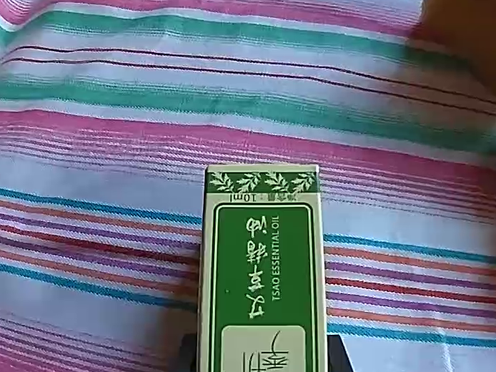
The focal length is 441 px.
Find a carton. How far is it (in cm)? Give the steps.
Location: (264, 295)
Edges: (200, 299), (325, 299)
Size in the image = 325 − 200 = 125 px
True size ≈ 3.0 cm
Depth = focal length × true size / size in the image = 441 × 3.0 / 125 = 10.6 cm
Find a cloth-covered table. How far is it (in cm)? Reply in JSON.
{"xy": [99, 74], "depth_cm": 18.0}
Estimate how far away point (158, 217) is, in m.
0.153
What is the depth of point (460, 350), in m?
0.133
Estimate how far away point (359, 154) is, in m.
0.164
